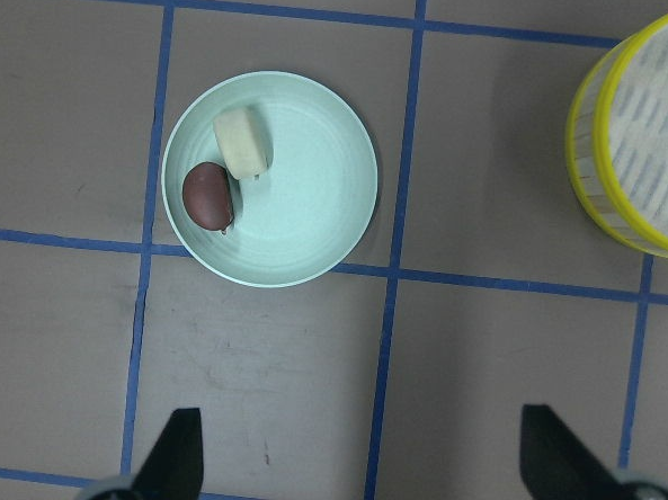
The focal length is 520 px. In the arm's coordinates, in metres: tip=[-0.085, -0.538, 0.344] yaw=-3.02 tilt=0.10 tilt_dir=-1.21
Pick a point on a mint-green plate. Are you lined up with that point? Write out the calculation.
Mint-green plate: pixel (303, 215)
Spot straight below the gripper: (339, 287)
Error right in the image ≈ -0.034 m
Error up in the image ≈ 0.071 m
Image right, in the arm's axes = (cos(yaw), sin(yaw)) = (cos(-3.02), sin(-3.02)) = (-0.993, -0.121)
Image up, in the arm's axes = (-sin(yaw), cos(yaw)) = (0.121, -0.993)
Move = error right * image right + error up * image up = -0.034 * (-0.993, -0.121) + 0.071 * (0.121, -0.993) = (0.042, -0.066) m
Goal = tip + move = (-0.085, -0.538) + (0.042, -0.066) = (-0.043, -0.604) m
Length of the move = sqrt(0.042^2 + (-0.066)^2) = 0.078 m
Lined up (within 0.02 m)? 0.078 >= 0.02, so no
